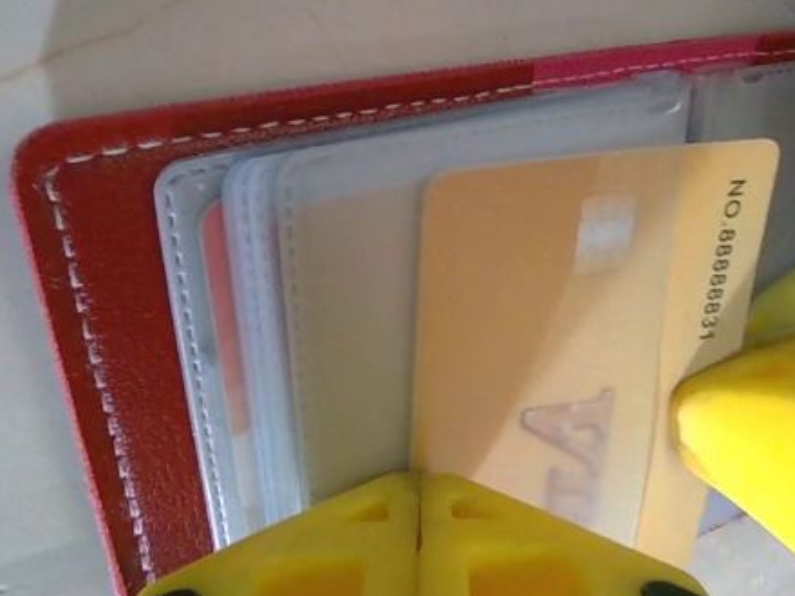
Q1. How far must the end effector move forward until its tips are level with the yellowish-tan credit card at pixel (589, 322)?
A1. 0.6 inches

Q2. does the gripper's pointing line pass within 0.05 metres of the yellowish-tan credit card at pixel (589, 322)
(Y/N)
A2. Y

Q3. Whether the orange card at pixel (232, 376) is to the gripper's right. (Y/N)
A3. N

